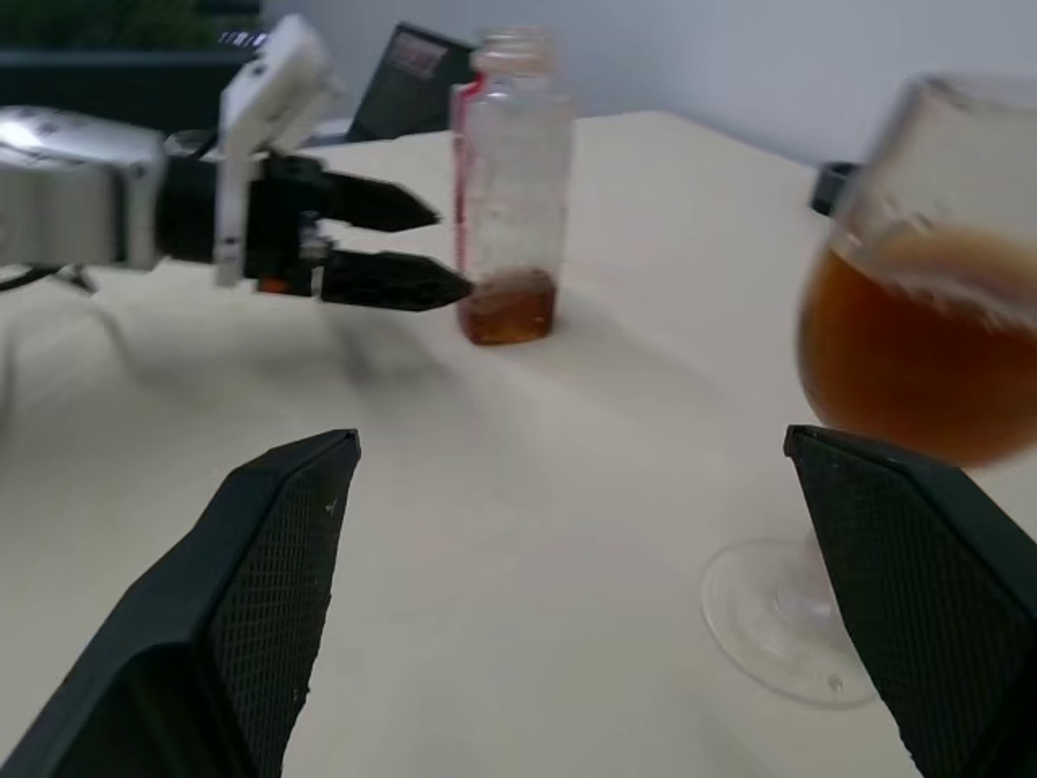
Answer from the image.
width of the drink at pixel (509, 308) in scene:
5.6 centimeters
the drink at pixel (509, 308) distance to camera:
37.0 centimeters
